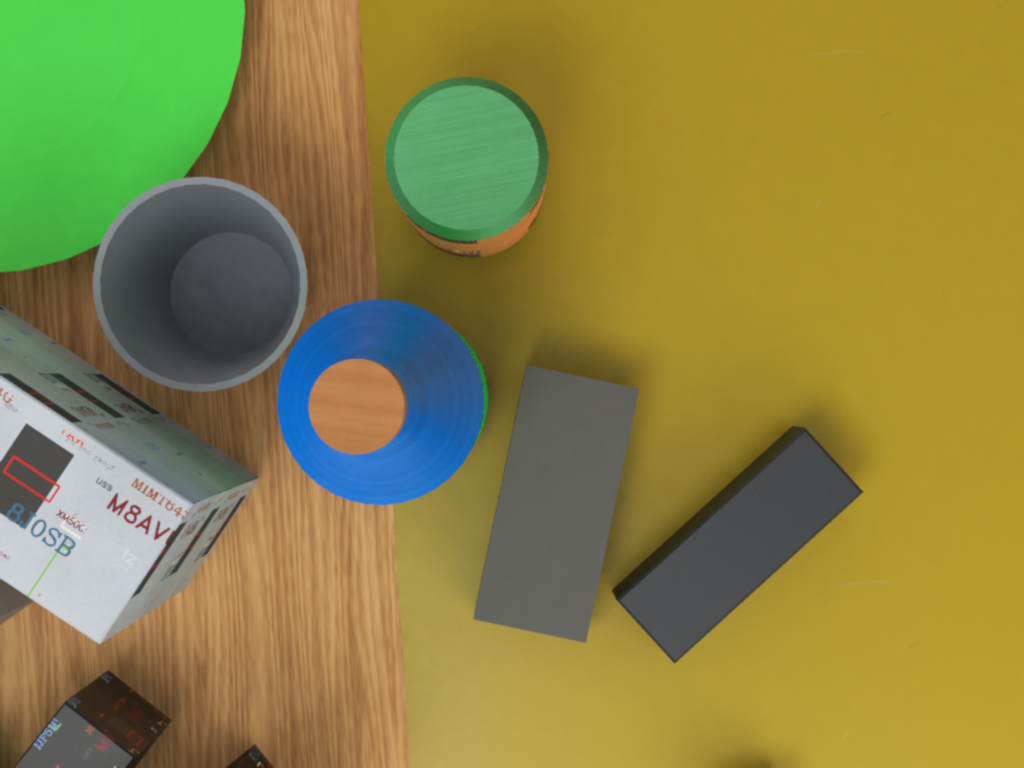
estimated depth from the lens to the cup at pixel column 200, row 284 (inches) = 36.9
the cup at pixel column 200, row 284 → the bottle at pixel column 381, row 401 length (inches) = 12.5
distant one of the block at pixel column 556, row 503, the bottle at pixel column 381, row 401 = block
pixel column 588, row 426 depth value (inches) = 35.5
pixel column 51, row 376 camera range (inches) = 32.4
